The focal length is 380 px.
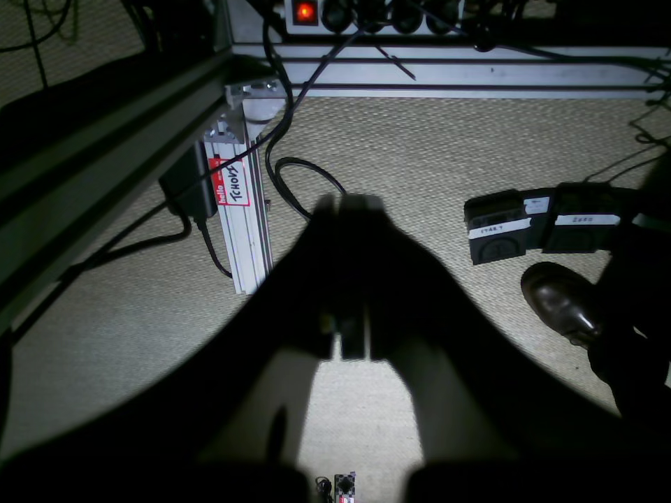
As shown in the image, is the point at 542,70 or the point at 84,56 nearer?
the point at 542,70

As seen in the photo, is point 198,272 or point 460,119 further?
point 198,272

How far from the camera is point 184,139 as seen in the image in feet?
1.17

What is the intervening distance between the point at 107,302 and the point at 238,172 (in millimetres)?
514

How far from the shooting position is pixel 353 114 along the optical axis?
582 mm

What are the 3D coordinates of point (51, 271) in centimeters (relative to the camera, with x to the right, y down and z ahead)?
(-14.8, 1.0, 21.0)

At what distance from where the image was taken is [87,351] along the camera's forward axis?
992mm

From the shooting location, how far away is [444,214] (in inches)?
26.11

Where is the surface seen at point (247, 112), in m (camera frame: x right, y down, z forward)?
(-0.120, -0.192, 0.539)

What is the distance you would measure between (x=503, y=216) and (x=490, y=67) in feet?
0.79

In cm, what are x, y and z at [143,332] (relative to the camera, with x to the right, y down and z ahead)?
(-45.1, 19.3, 93.8)

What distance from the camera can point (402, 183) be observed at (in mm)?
637

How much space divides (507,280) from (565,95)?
1.205 ft

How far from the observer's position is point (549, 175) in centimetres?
60.5

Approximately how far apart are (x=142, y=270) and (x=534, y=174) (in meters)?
0.78

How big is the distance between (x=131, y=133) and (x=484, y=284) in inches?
26.13

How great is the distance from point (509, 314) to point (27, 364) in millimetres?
1199

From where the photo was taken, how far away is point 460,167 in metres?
0.61

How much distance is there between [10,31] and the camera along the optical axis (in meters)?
0.66

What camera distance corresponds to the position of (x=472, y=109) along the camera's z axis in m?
0.56

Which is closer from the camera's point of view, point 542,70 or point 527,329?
point 542,70
